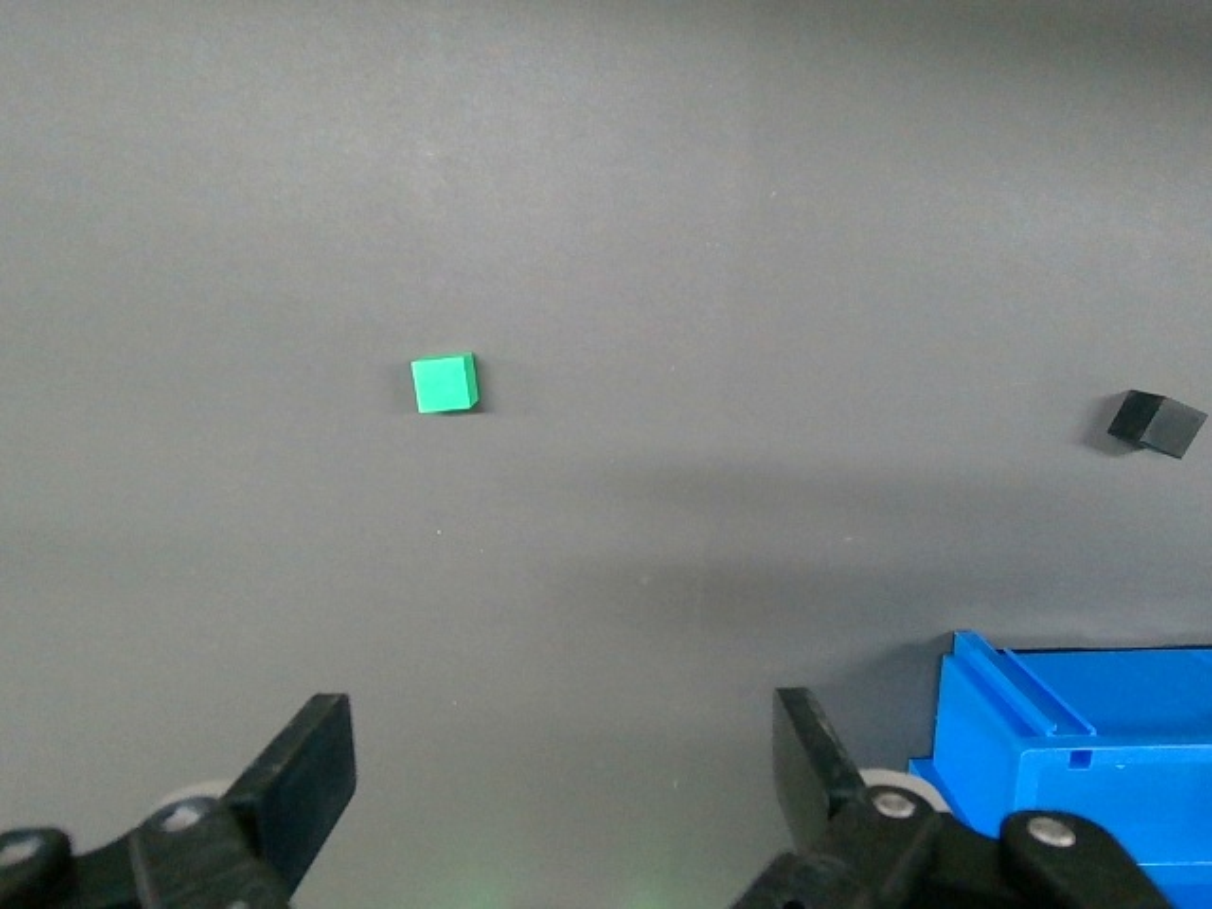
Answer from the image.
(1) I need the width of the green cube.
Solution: My estimate is 40mm.
